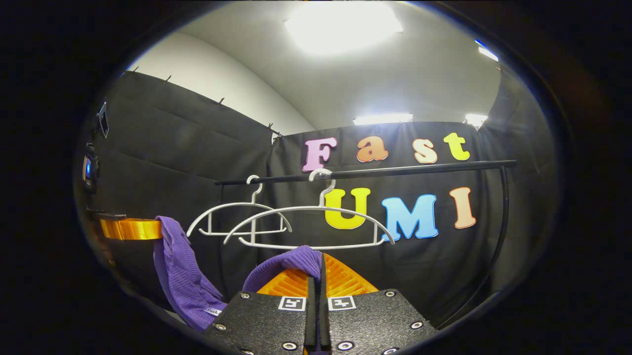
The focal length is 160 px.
Q1. Give the pixel coordinates of the black rail.
A1. (395, 170)

